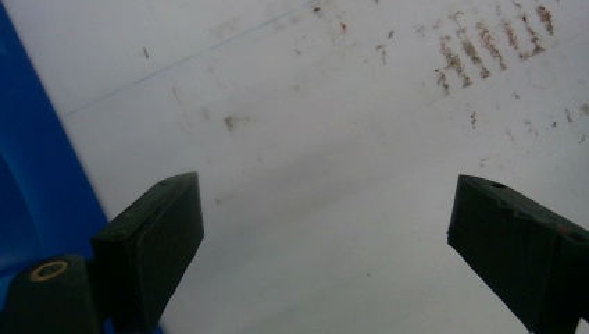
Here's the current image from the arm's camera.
Input: Could you estimate how far point column 441, row 283 is from the camera?
Output: 16.7 cm.
Input: Say the depth of point column 250, row 206.
Output: 16.4 cm.
Input: What distance separates point column 513, row 162 from the camera?
Output: 16.6 cm.
Input: Distance of point column 435, row 240 from the lens?
Output: 16.6 cm.
Input: What's the camera's distance to point column 88, row 113?
Output: 16.1 cm.
Input: How far do you reckon point column 441, row 283 is from point column 513, row 162?
Output: 7.8 cm.
